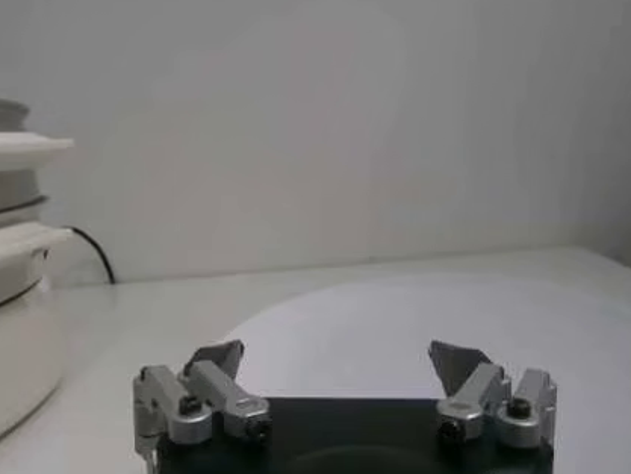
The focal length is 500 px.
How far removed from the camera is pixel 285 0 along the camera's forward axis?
601 mm

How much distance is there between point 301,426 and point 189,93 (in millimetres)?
562

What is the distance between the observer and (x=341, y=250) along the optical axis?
0.673m

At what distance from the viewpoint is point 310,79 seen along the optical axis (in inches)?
24.53

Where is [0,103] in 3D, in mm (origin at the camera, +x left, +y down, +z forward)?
(211, -89, 328)

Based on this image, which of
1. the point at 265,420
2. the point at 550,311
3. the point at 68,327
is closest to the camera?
the point at 265,420

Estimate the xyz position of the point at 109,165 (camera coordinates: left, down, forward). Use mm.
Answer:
(273, -94, 653)

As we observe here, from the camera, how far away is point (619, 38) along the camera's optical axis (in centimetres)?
60.7

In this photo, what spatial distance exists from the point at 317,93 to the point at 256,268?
24.6 centimetres

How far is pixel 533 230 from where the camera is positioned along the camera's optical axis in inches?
26.16

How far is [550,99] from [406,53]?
0.192 m

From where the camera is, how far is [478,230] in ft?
2.183

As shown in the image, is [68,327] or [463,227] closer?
[68,327]

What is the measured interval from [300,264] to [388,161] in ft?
0.593

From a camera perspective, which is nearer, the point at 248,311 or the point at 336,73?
the point at 248,311

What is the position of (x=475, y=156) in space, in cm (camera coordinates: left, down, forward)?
(-20.8, -10.4, 64.3)

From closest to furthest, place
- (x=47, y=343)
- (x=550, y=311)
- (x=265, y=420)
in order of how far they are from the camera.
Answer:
(x=265, y=420) → (x=47, y=343) → (x=550, y=311)

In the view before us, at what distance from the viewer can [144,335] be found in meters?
0.495

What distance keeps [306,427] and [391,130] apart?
53.5cm

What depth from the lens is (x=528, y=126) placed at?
633 mm

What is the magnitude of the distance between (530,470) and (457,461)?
0.061 ft

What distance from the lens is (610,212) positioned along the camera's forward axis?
65.7cm

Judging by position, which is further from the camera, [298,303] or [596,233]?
[596,233]
